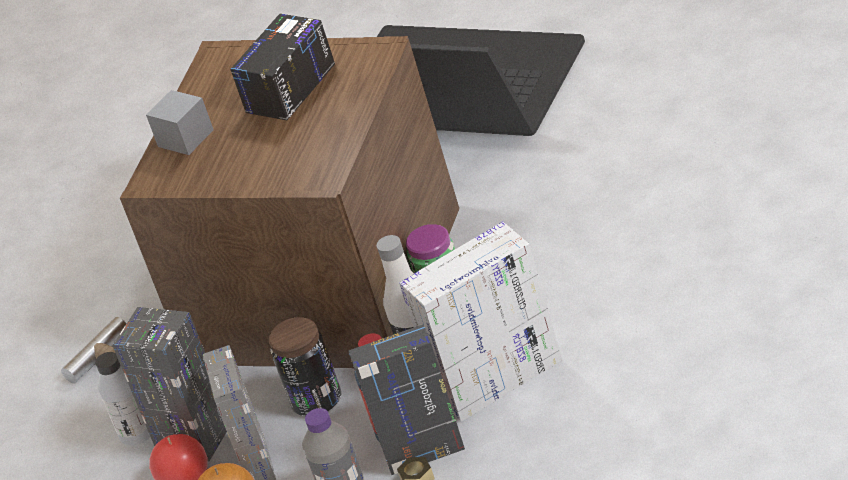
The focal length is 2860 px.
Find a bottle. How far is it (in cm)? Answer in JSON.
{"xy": [120, 401], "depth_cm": 367.1}
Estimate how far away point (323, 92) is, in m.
3.707
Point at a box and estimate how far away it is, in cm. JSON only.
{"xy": [169, 376], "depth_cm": 357.0}
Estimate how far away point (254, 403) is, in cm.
372.6
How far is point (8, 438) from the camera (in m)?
3.791
